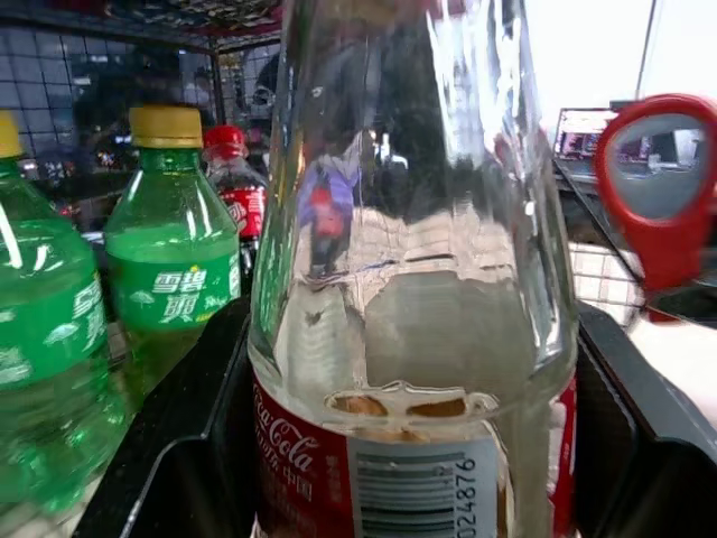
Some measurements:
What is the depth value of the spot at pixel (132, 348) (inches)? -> Measured from the camera, the spot at pixel (132, 348) is 8.1 inches away.
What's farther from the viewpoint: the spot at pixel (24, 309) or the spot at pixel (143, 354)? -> Of the spot at pixel (24, 309) and the spot at pixel (143, 354), the one sitting further away is the spot at pixel (143, 354).
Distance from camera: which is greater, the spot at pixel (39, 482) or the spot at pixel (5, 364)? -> Checking the spot at pixel (39, 482) against the spot at pixel (5, 364), the farther from the camera turns out to be the spot at pixel (39, 482).
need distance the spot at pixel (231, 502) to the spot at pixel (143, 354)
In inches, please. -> The distance of the spot at pixel (231, 502) from the spot at pixel (143, 354) is about 6.5 inches.
